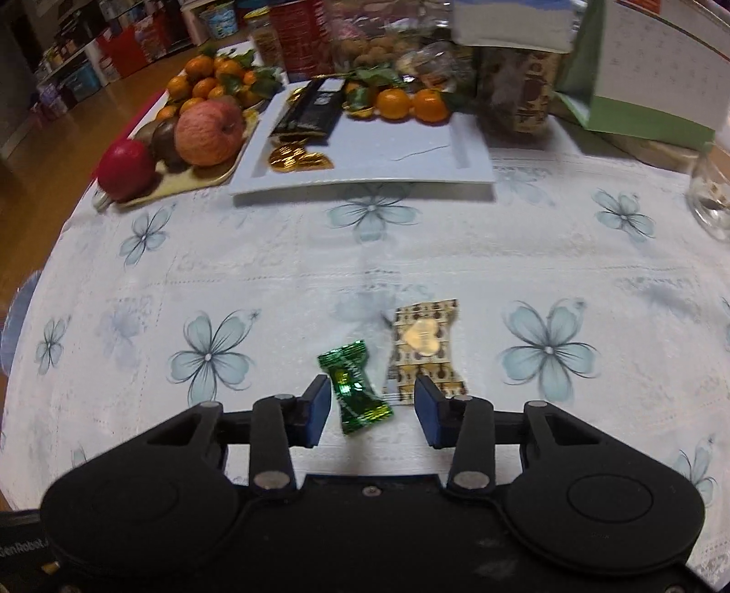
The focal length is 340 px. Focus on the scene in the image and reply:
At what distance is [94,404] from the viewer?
8.74 inches

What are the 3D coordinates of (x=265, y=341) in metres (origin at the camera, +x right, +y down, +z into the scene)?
(-0.080, 0.030, 0.239)

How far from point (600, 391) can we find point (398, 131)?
31.2cm

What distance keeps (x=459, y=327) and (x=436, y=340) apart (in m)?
0.03

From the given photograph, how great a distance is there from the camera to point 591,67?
0.23m

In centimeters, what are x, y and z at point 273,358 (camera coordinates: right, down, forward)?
(-7.2, 4.2, 23.3)

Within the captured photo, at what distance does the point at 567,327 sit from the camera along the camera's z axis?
223mm

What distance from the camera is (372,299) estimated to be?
248 mm

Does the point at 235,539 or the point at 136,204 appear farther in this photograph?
the point at 136,204

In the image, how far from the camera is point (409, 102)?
1.081 ft

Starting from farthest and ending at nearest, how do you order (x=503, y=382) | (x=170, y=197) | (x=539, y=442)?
(x=170, y=197), (x=503, y=382), (x=539, y=442)

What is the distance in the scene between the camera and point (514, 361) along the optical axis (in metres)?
0.22

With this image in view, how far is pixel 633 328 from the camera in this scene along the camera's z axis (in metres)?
0.21

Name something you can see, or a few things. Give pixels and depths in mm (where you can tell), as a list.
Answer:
- gold patterned candy (424, 347): 209 mm
- apple (208, 132): 289 mm
- glass (712, 192)
- green-and-white box (639, 82)
- black snack bar (315, 110): 335 mm
- white rectangular tray (411, 155): 314 mm

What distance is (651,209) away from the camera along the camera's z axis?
26.7cm

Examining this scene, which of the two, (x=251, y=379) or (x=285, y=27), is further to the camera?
(x=285, y=27)

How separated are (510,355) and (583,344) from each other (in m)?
0.06

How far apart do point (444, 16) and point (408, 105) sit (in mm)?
189
